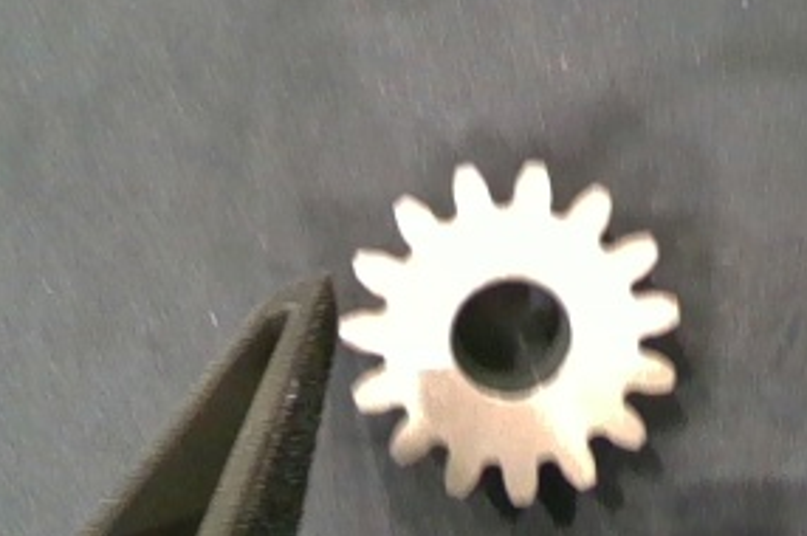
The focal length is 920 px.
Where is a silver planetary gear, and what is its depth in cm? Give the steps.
Pixel: (509, 328)
Edge pixels: (488, 463), (538, 163)
Apparent size = √((538 − 488)² + (463 − 163)²) = 304 px
Real size ≈ 3.9 cm
Depth = focal length × real size / apparent size = 920 × 3.9 / 304 = 11.8 cm
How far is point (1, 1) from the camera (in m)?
0.128
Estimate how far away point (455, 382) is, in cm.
11.7
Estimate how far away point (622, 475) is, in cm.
14.1
